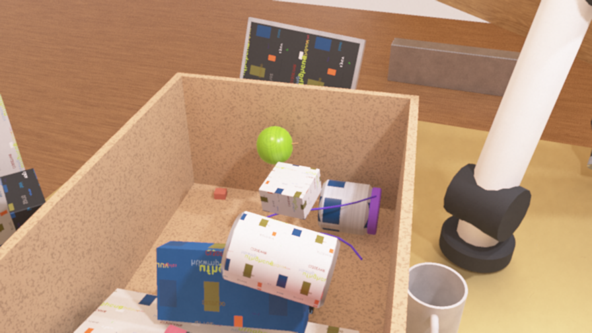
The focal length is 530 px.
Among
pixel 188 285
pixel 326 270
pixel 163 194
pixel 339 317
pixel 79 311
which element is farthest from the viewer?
pixel 163 194

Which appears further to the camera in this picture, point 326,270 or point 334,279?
point 334,279

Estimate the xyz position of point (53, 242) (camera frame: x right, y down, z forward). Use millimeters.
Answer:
(-271, 85, 595)

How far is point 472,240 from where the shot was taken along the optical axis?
32.01 inches

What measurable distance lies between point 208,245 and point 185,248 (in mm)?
29

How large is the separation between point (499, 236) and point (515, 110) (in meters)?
0.182

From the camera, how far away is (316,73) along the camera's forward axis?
3.942 feet

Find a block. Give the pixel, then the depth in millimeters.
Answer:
(220, 193), 955 millimeters

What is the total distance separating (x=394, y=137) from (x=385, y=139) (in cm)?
1.4

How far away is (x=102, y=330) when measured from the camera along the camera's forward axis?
626 millimetres

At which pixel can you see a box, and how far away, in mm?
(291, 190), 789 mm

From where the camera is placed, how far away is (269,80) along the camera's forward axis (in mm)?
1263

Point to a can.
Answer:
(279, 259)

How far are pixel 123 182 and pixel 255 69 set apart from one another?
61.3 centimetres

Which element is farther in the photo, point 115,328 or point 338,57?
point 338,57

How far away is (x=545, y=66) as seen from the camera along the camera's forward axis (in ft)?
2.299

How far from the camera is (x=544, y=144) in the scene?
113.8cm

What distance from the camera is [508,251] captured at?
80.5 cm

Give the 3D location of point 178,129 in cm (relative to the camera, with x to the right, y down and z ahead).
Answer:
(-19.8, -6.3, 90.1)

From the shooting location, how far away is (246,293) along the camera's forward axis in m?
0.610
